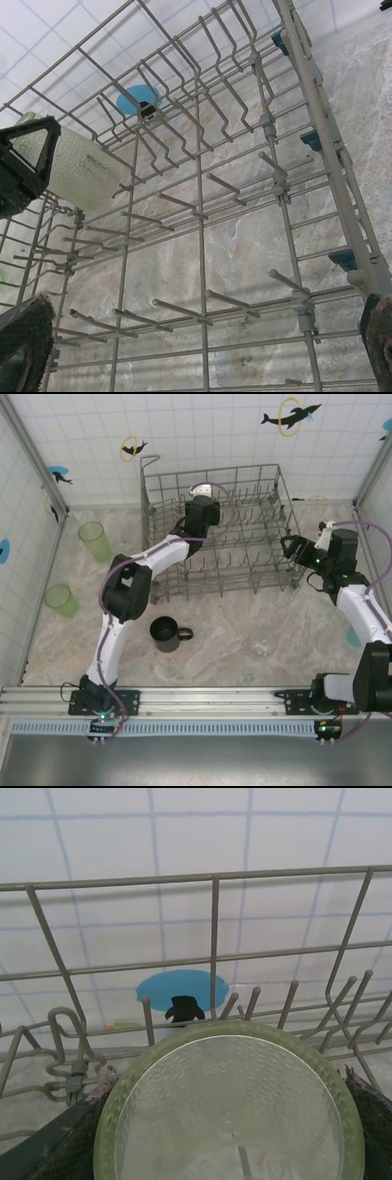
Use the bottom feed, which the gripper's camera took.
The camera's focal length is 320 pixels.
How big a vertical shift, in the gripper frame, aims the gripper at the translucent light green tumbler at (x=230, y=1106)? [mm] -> 3 down
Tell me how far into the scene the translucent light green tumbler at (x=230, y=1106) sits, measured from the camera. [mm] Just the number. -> 96
